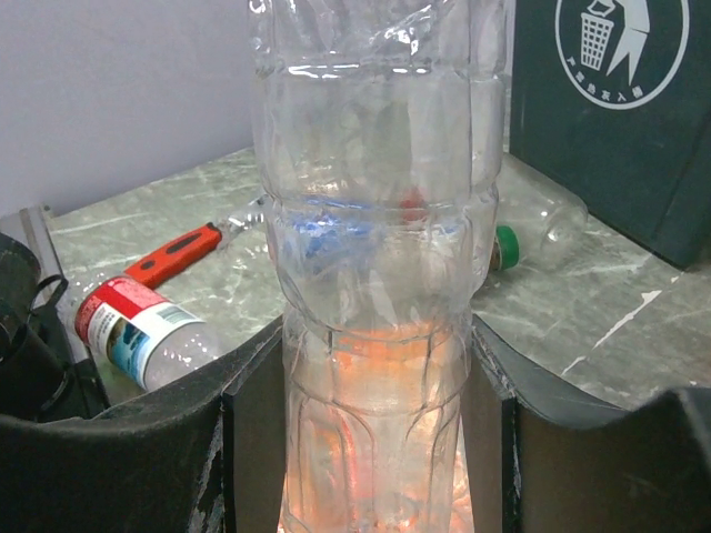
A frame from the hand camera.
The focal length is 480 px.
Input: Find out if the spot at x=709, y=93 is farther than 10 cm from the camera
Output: Yes.
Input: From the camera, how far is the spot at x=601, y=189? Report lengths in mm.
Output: 465 mm.
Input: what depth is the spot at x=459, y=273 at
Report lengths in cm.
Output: 11.7 cm.
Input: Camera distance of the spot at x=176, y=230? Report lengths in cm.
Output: 54.9 cm.
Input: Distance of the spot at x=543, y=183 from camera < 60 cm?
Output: Yes.
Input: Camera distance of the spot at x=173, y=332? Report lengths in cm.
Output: 35.5 cm.
